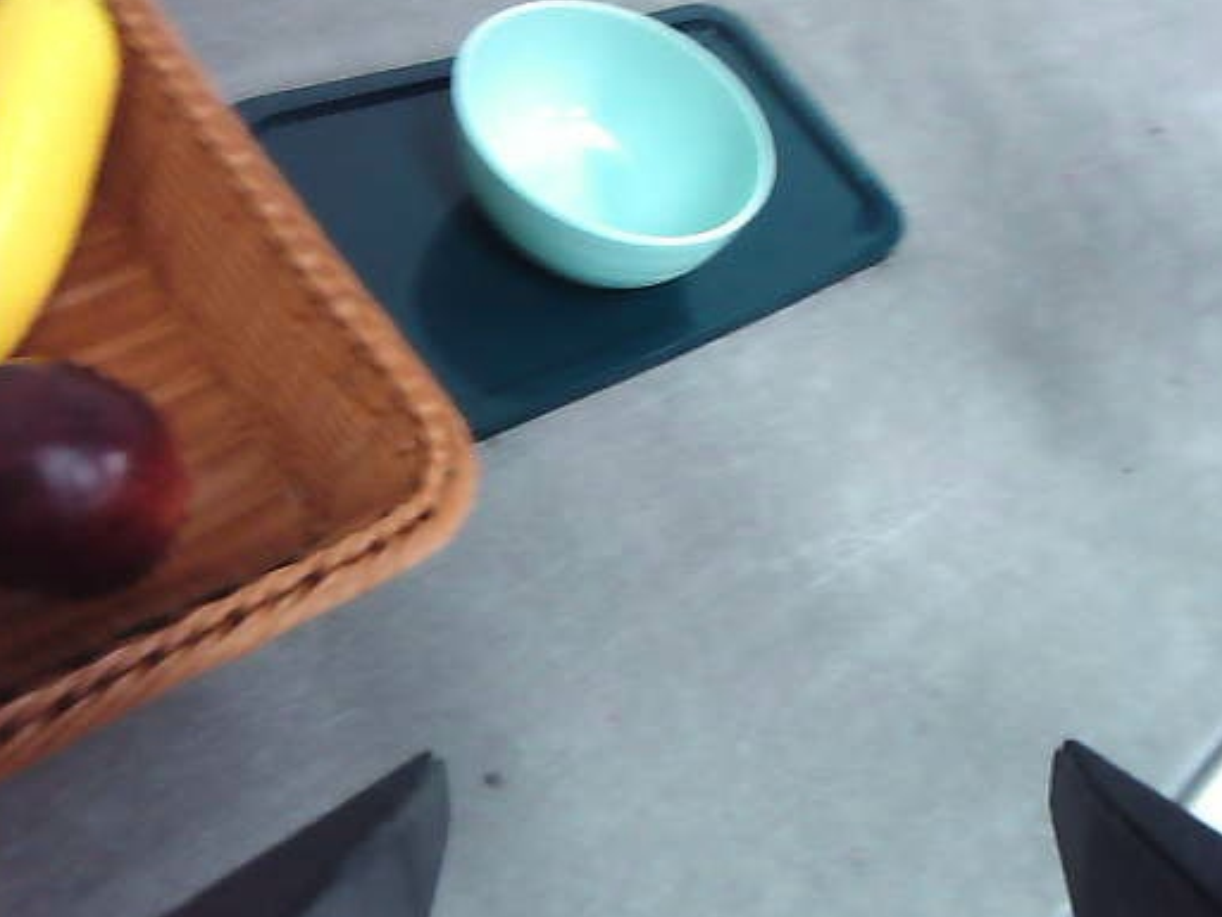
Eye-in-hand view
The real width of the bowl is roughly 12.3 cm.
